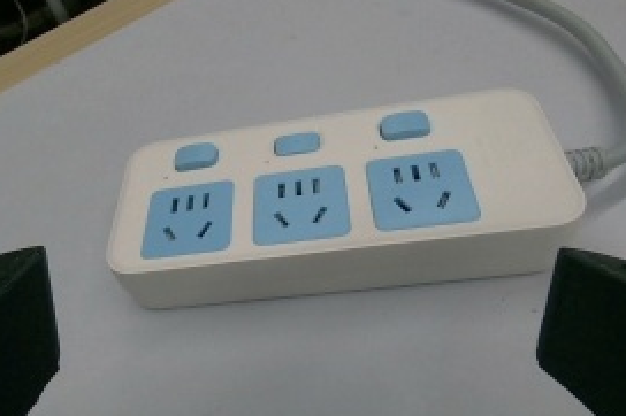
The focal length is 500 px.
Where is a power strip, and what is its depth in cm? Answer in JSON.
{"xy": [348, 196], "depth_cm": 17.8}
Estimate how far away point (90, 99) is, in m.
0.302
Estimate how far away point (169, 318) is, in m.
0.199
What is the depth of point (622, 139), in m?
0.203
